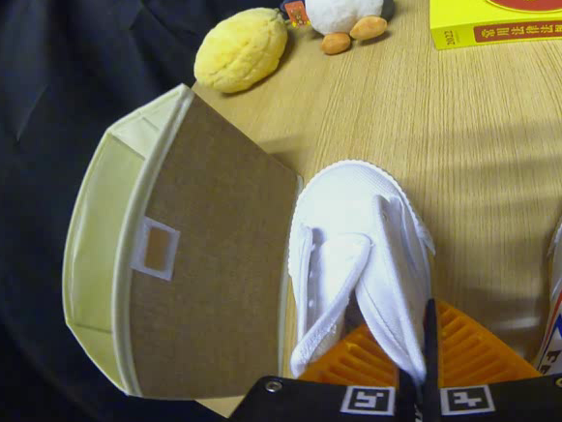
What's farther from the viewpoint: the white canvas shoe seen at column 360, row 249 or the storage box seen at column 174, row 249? storage box
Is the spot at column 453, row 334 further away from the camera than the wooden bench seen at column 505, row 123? No
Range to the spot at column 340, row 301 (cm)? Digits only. 11.6
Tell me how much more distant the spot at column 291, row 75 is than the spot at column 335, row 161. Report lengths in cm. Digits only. 12.3
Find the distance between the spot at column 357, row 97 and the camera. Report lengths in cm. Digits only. 33.9
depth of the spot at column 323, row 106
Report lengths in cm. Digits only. 36.5
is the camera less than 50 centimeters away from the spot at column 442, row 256 Yes
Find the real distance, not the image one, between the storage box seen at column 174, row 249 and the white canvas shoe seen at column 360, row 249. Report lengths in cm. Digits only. 13.2
